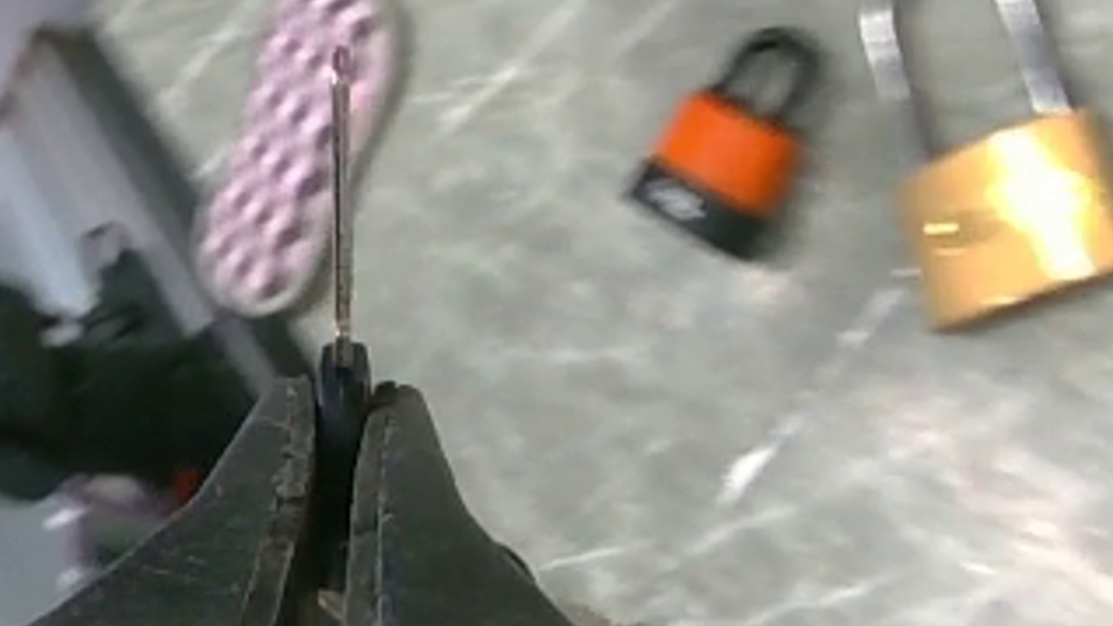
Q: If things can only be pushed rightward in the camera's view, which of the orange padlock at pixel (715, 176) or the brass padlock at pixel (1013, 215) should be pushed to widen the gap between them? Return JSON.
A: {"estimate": "the brass padlock"}
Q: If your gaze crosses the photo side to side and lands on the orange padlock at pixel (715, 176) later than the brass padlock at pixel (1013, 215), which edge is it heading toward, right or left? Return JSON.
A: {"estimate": "left"}
